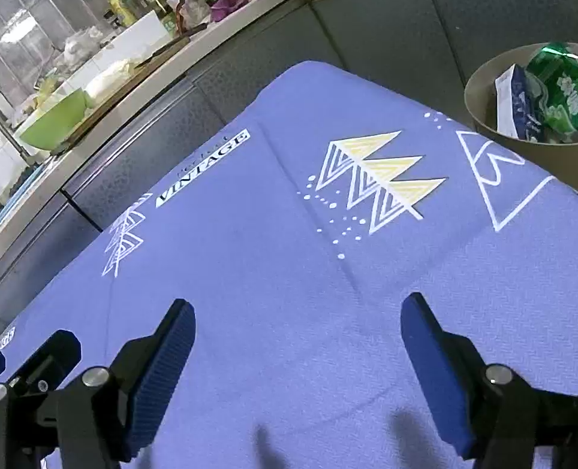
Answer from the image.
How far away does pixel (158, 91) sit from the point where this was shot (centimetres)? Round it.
Maybe 72 cm.
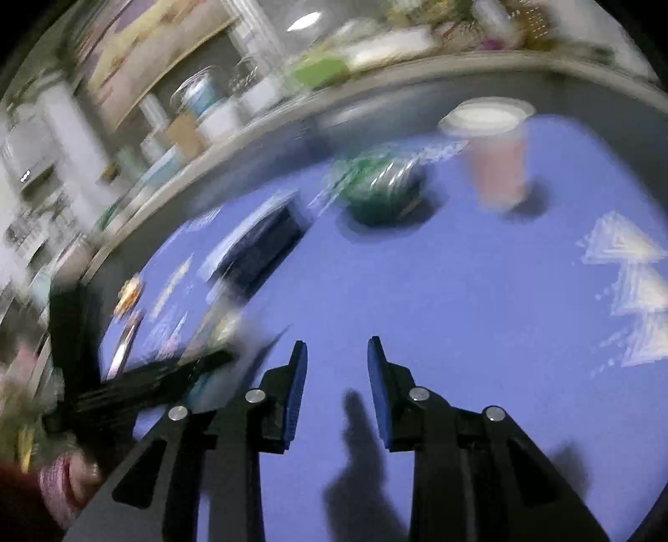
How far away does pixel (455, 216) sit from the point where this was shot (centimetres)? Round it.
Maybe 21 cm.
